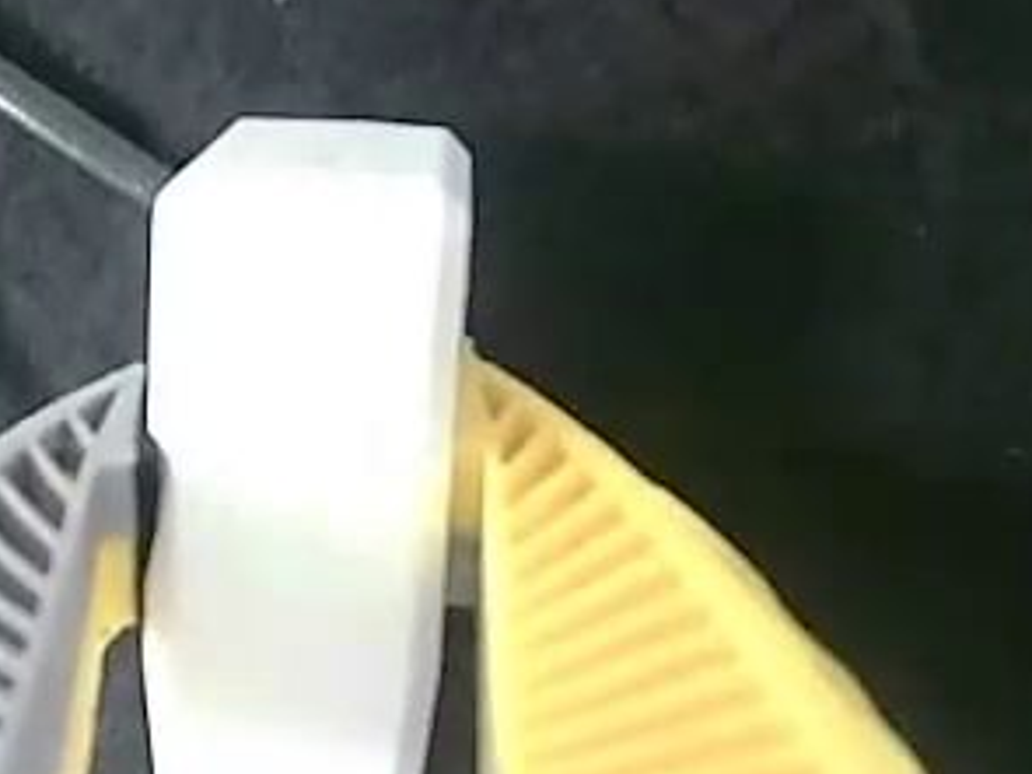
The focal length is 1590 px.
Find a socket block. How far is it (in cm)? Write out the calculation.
Position in the image: (306, 478)
Endpoints: (158, 499), (448, 510)
Span in pixels = √((448 - 158)² + (510 - 499)²) = 290 px
True span ≈ 2.1 cm
Depth = focal length · true span / span in pixels = 1590 · 2.1 / 290 = 11.5 cm
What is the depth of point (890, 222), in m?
0.138
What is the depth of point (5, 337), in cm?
17.1
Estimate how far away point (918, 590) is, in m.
0.136
